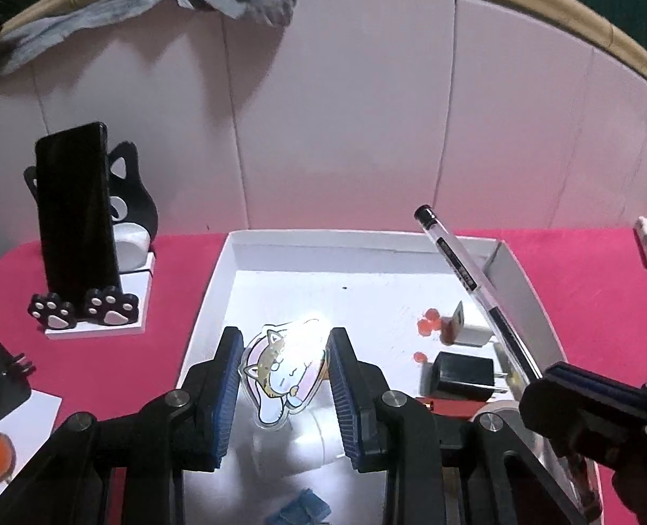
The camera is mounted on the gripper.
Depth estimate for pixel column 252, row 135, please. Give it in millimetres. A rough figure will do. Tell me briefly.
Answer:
The camera is 263mm from pixel column 252, row 135.
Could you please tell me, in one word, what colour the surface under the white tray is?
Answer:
Pink
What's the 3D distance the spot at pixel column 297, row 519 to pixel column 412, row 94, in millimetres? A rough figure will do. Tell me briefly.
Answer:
Around 316mm.
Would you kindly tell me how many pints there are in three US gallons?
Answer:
24 pints
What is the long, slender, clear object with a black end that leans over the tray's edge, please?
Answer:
A pen
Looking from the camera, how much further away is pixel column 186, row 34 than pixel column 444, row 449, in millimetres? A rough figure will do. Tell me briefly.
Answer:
131mm farther.
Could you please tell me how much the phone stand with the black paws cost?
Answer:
I can't tell from the photo how much the phone stand cost.
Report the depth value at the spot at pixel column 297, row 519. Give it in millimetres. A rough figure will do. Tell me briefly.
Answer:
Roughly 133mm from the viewpoint.
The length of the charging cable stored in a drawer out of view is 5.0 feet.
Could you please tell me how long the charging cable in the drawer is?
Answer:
The charging cable in the drawer is 5.0 feet long.
